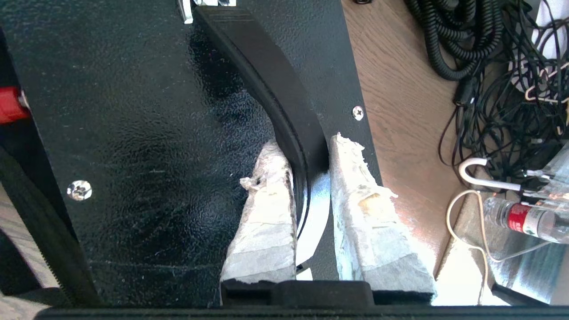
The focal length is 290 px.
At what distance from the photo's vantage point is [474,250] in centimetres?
75.6

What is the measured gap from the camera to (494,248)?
0.77 meters

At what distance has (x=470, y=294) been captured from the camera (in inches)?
30.06

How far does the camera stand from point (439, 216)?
63.6 centimetres

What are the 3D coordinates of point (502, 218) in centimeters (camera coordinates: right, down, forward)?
(51.5, 13.3, 66.4)

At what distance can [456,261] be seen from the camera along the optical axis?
72.5 centimetres

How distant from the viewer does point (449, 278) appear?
0.71m

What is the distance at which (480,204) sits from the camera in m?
0.68

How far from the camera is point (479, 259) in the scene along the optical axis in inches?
29.98

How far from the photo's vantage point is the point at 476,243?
2.425 feet
